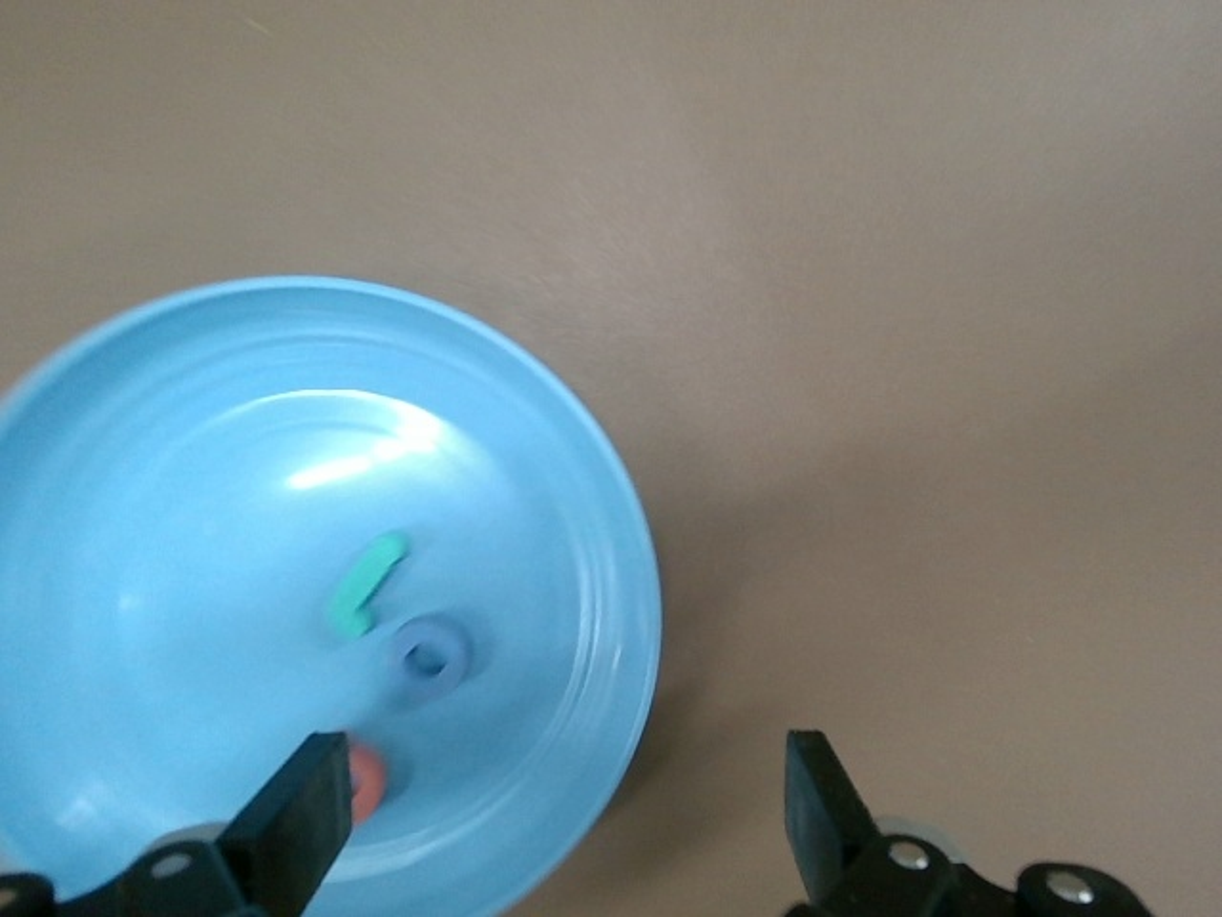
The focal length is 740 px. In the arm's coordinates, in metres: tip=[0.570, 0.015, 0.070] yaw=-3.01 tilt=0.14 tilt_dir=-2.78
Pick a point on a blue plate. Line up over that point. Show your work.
Blue plate: at (210, 457)
Where the gripper would land: (555, 651)
Error right in the image ≈ -0.100 m
Error up in the image ≈ 0.065 m
Image right, in the arm's axes = (cos(yaw), sin(yaw)) = (cos(-3.01), sin(-3.01)) = (-0.991, -0.131)
Image up, in the arm's axes = (-sin(yaw), cos(yaw)) = (0.131, -0.991)
Move = error right · image right + error up · image up = -0.100 · (-0.991, -0.131) + 0.065 · (0.131, -0.991) = (0.108, -0.051) m
Goal = tip + move = (0.570, 0.015) + (0.108, -0.051) = (0.678, -0.036) m
Length of the move = √(0.108² + (-0.051)²) = 0.119 m
Lined up before moving (within 0.02 m)? 0.119 ≥ 0.02, so no
